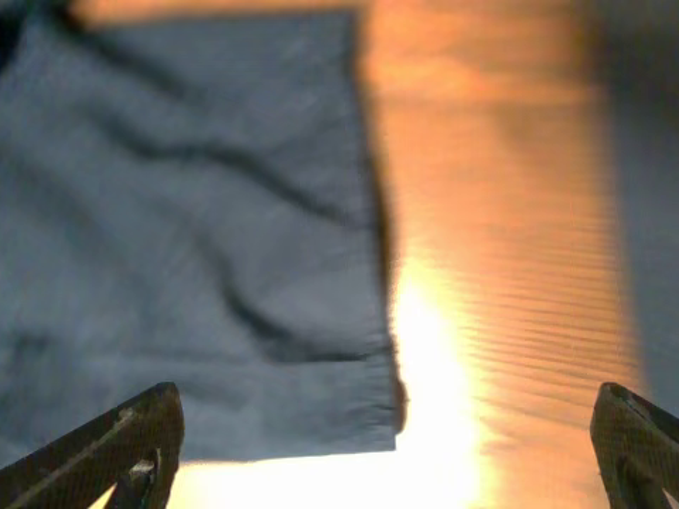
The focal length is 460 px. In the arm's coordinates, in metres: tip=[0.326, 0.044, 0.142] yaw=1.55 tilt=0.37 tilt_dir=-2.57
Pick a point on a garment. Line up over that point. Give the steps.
Garment: at (157, 211)
Where the gripper would land: (449, 282)
Offset right in the picture ≈ -0.180 m
Offset up in the picture ≈ 0.036 m
Picture right, in the arm's axes = (cos(yaw), sin(yaw)) = (cos(1.55), sin(1.55)) = (0.021, 1.000)
Picture up, in the arm's axes = (-sin(yaw), cos(yaw)) = (-1.000, 0.021)
Move = offset right · picture right + offset up · picture up = -0.180 · (0.021, 1.000) + 0.036 · (-1.000, 0.021) = (-0.040, -0.179) m
New position = tip + move = (0.326, 0.044) + (-0.040, -0.179) = (0.286, -0.135) m
Length of the move = √((-0.040)² + (-0.179)²) = 0.183 m
Lined up before moving (within 0.02 m)? 0.183 ≥ 0.02, so no
